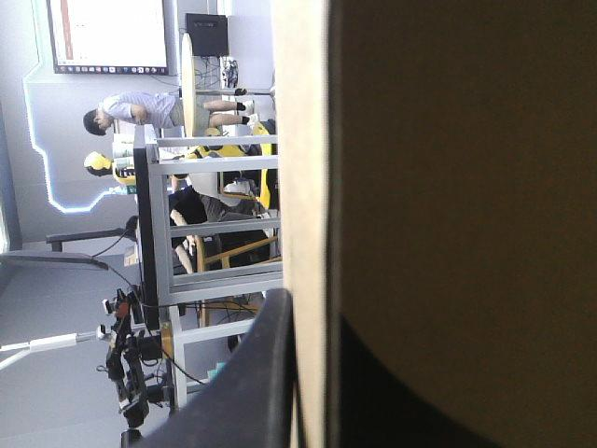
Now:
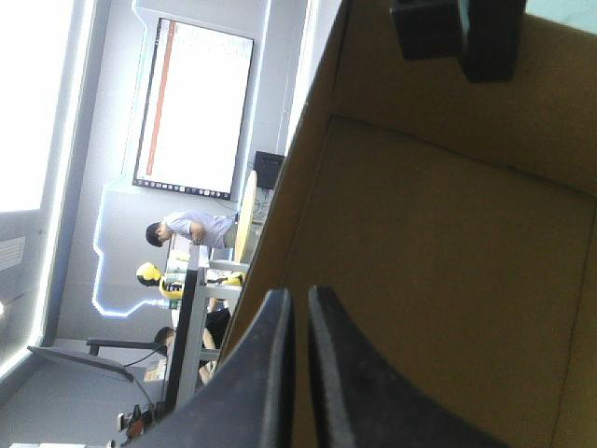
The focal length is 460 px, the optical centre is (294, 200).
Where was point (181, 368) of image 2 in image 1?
[153, 248]
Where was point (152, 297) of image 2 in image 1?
[109, 186]
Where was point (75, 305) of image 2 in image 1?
[31, 209]
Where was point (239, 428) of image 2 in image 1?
on the gripper
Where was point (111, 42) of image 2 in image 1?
out of view
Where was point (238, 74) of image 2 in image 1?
out of view
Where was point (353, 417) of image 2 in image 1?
on the gripper
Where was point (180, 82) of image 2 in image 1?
out of view
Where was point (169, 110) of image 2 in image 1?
out of view
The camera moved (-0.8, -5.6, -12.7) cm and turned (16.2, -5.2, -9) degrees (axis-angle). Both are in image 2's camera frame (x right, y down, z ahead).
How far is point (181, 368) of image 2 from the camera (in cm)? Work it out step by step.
Same point in image 1: (153, 248)
Lens distortion: small
With the camera's turn undone = (153, 248) rotated by (-16.2, 5.2, 9) degrees = (174, 363)
Shift in x = 174 - 181 = -7 px, too small to triangulate
Depth ≈ 279.1 cm
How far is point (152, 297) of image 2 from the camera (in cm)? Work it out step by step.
Same point in image 1: (109, 186)
Lens distortion: small
With the camera's turn undone = (109, 186) rotated by (-16.2, 5.2, 9) degrees = (147, 291)
Shift in y = 291 - 297 = -6 px, too small to triangulate
Depth ≈ 517.2 cm
